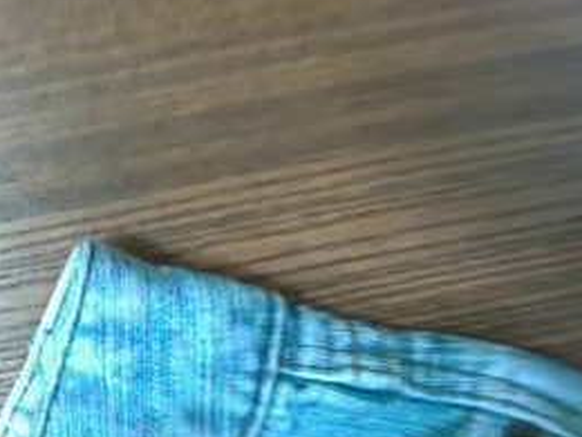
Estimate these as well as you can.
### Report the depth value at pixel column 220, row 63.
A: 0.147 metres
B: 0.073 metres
A

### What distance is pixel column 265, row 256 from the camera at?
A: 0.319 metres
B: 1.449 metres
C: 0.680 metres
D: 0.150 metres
D

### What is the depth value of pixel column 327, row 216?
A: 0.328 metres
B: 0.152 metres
B

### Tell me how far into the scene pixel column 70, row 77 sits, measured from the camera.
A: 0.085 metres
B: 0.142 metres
B

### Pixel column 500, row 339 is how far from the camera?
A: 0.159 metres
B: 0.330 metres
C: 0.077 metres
A

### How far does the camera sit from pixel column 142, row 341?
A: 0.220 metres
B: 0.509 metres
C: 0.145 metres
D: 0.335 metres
C

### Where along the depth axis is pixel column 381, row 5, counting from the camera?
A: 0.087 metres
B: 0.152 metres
B

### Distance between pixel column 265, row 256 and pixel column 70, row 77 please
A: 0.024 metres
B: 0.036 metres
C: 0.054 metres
C

